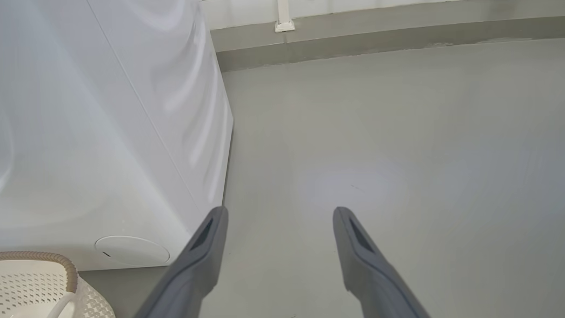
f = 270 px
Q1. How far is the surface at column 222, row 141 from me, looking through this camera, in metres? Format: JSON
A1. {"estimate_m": 0.546}

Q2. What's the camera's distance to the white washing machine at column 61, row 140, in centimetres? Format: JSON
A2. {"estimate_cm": 22.2}

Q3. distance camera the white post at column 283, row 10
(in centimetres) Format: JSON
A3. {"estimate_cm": 84.2}

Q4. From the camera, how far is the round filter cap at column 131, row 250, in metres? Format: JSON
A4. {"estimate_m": 0.371}

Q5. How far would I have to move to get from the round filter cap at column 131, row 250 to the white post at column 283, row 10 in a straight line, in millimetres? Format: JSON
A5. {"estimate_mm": 795}

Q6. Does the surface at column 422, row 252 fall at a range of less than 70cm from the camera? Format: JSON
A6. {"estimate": true}

